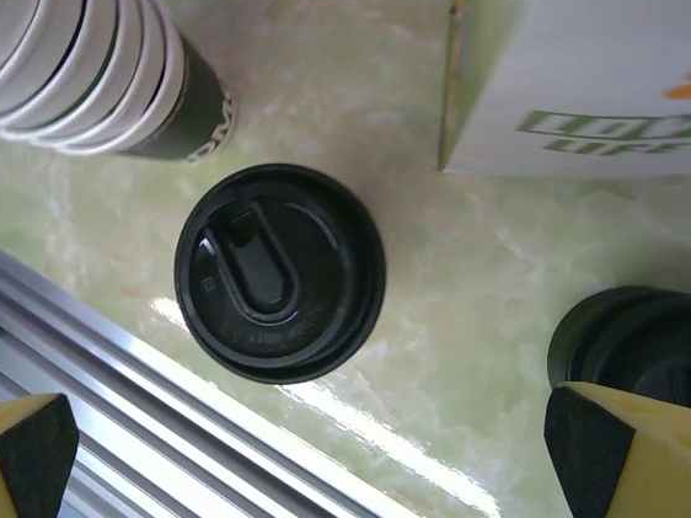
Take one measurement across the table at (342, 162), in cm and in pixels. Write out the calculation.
True size ~ 28.1 cm
Edges: (197, 374), (446, 10)
Size in pixels = sqrt((446 - 197)**2 + (374 - 10)**2) = 441 px
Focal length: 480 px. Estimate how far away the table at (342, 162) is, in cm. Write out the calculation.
Depth = focal length * true size / size in pixels = 480 * 28.1 / 441 = 30.6 cm
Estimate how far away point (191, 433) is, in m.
0.318
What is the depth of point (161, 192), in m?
0.331
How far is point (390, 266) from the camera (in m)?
0.291
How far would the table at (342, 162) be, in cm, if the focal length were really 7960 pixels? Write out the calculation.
Depth = focal length * true size / size in pixels = 7960 * 28.1 / 441 = 507.2 cm
